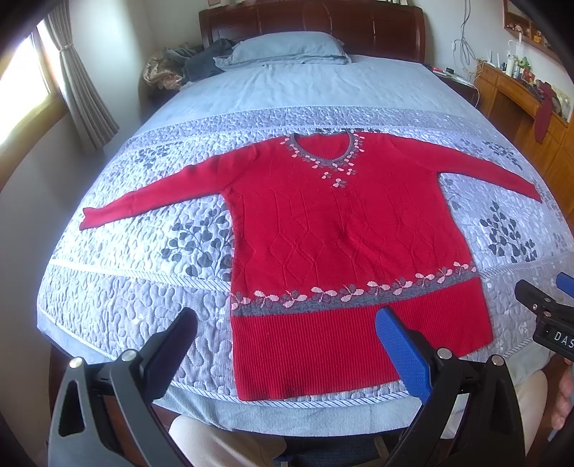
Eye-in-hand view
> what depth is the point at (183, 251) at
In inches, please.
Roughly 14.3in from the viewpoint.
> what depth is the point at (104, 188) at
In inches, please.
Roughly 20.7in from the viewpoint.
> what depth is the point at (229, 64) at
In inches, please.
Roughly 40.7in from the viewpoint.
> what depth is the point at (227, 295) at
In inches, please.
Roughly 12.5in from the viewpoint.
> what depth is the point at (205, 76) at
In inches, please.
Roughly 42.0in from the viewpoint.
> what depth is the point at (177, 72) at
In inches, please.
Roughly 46.2in from the viewpoint.
